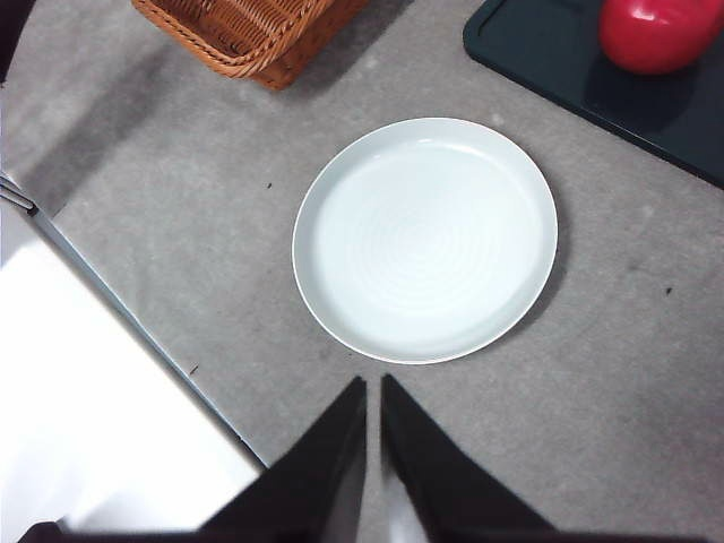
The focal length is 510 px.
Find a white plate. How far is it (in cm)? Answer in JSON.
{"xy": [425, 229], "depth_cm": 37.1}
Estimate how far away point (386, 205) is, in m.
0.385
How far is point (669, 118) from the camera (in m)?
0.350
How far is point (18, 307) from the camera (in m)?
0.449
